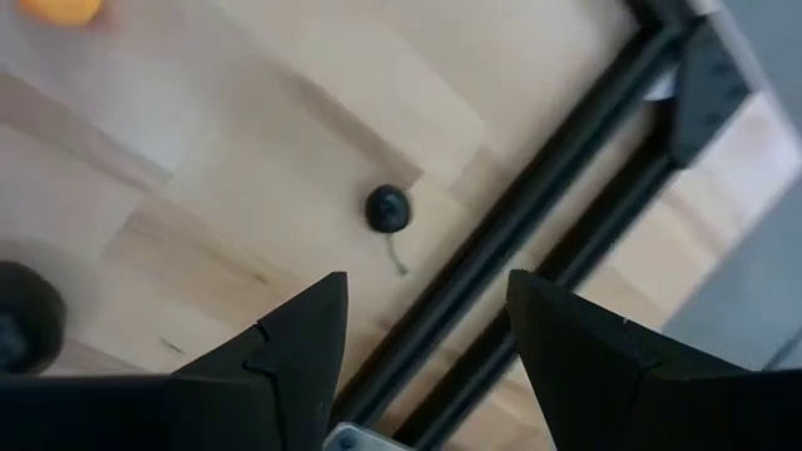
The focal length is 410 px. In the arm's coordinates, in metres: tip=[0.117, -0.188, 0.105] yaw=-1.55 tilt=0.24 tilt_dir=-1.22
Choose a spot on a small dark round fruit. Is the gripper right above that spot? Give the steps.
Small dark round fruit: pixel (389, 208)
Going straight down, the gripper lands at: (372, 203)
Offset right in the picture: about 0.008 m
Offset up in the picture: about -0.002 m
Picture right, in the arm's axes = (cos(yaw), sin(yaw)) = (cos(-1.55), sin(-1.55)) = (0.021, -1.000)
Picture up, in the arm's axes = (-sin(yaw), cos(yaw)) = (1.000, 0.021)
Move = offset right * picture right + offset up * picture up = 0.008 * (0.021, -1.000) + (-0.002) * (1.000, 0.021) = (-0.002, -0.008) m
Target = tip + move = (0.117, -0.188) + (-0.002, -0.008) = (0.115, -0.196) m
Distance to move = sqrt((-0.002)^2 + (-0.008)^2) = 0.008 m
Lined up (within 0.02 m)? 0.008 < 0.02, so yes
